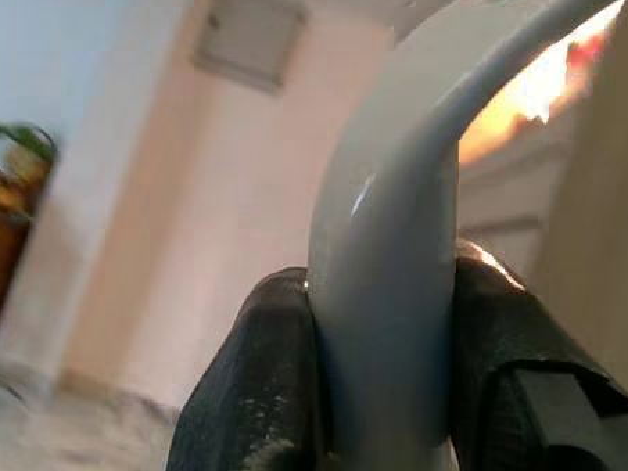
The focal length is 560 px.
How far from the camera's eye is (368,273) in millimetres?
71

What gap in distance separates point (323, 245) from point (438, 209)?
16 millimetres

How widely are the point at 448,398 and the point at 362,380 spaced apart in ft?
0.04

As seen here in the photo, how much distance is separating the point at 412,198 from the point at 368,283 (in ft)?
0.04

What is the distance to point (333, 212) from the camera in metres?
0.07

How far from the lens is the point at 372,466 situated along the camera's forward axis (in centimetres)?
8.0

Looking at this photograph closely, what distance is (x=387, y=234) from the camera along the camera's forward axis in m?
0.07

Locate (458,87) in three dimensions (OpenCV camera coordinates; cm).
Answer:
(1.6, -1.7, 6.5)

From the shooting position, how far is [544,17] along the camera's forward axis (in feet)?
0.21

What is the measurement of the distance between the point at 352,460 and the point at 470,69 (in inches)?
2.14

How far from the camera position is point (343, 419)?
0.08 metres

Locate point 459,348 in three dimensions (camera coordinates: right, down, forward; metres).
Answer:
(0.018, 0.014, 0.071)

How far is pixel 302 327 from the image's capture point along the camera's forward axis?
72 mm

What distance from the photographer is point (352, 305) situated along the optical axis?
72 mm

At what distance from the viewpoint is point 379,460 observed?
0.08 m

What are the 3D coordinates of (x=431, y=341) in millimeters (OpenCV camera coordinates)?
(15, 14, 73)
